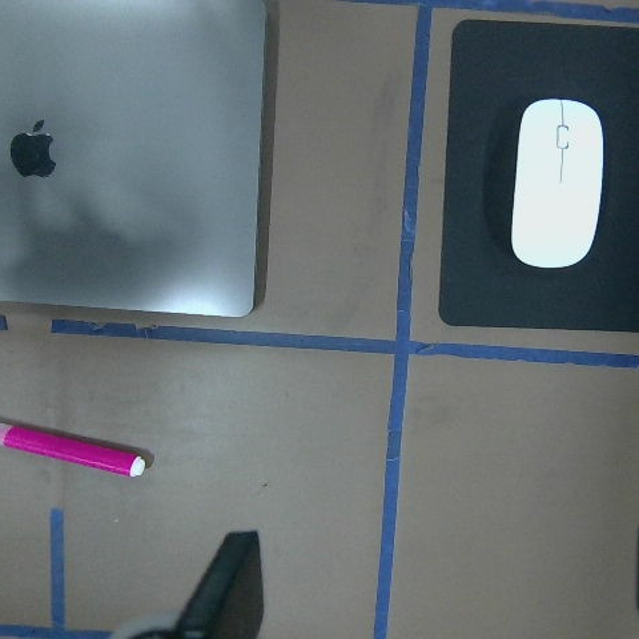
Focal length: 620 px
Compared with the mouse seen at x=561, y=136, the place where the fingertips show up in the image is lower.
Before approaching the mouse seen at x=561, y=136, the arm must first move 3.7 inches to the right and 5.9 inches up.
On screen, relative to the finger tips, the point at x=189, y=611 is lower.
